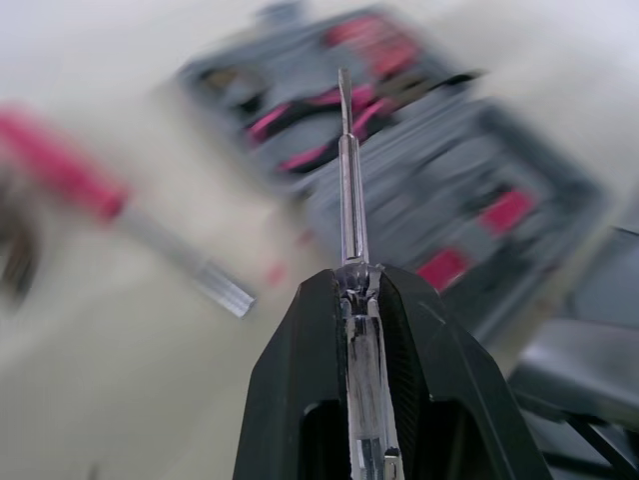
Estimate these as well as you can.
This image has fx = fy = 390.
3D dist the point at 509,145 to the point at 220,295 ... 22 cm
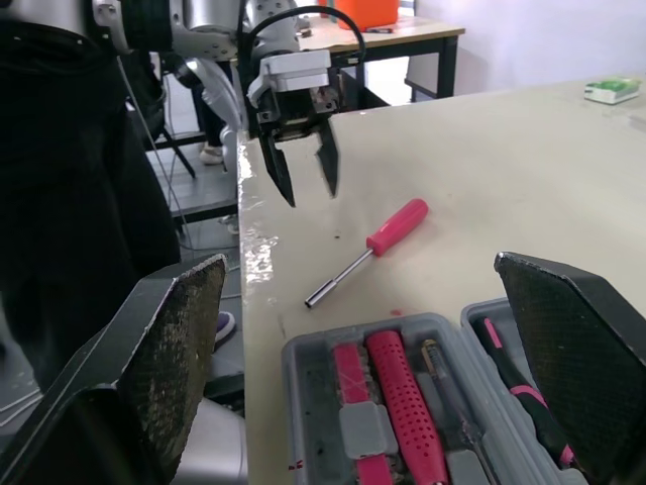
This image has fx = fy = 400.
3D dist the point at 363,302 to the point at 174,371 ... 26 cm
